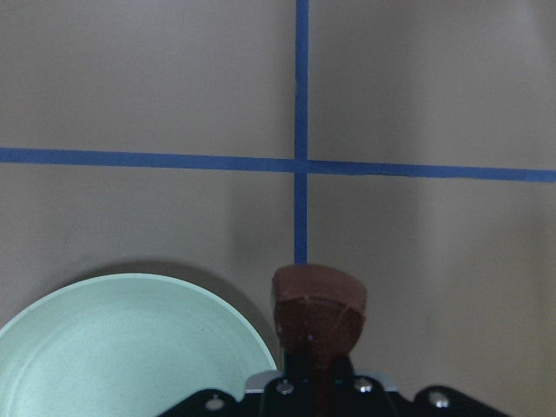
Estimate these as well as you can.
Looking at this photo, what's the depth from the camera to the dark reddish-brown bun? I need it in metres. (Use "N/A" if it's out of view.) 0.130
